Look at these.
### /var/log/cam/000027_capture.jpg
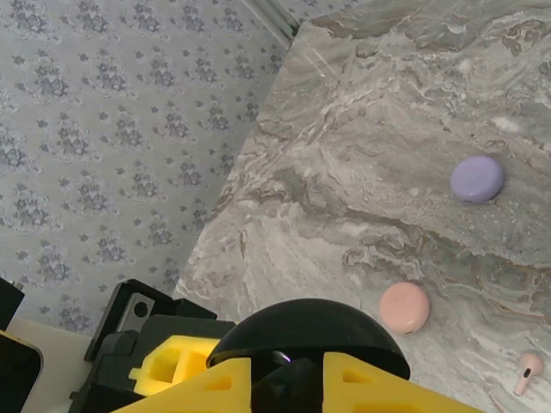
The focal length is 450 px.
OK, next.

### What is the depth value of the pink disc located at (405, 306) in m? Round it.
That's 0.42 meters.

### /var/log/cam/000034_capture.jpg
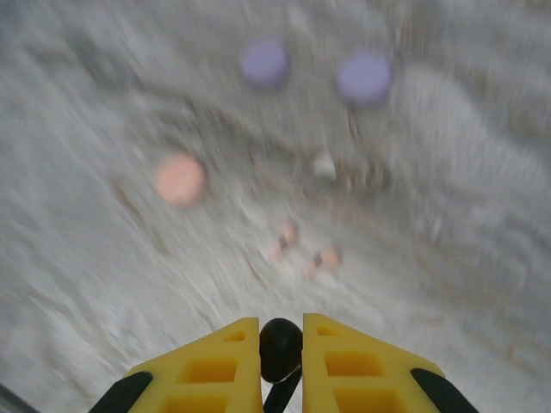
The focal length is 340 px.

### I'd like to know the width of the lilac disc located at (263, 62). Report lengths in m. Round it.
I'd estimate 0.05 meters.

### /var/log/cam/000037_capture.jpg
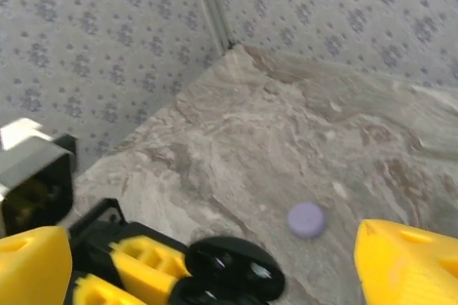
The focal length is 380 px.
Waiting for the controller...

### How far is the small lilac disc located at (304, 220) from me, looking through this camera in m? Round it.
Roughly 0.50 meters from the viewpoint.

